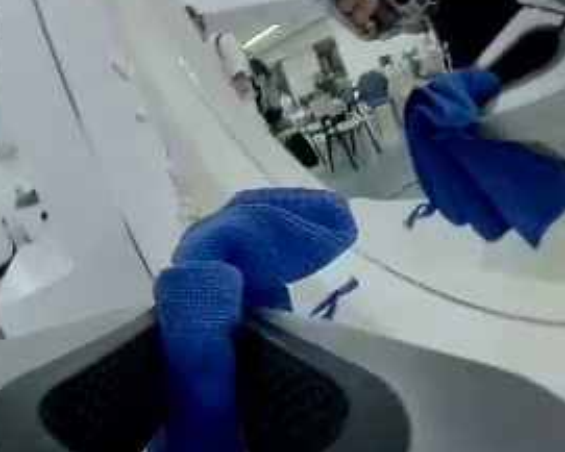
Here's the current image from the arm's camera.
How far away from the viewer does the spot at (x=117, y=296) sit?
1197 mm
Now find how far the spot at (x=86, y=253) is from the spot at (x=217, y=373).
1223 mm
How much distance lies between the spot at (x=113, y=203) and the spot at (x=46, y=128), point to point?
394 mm
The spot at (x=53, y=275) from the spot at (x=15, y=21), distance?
1010 mm
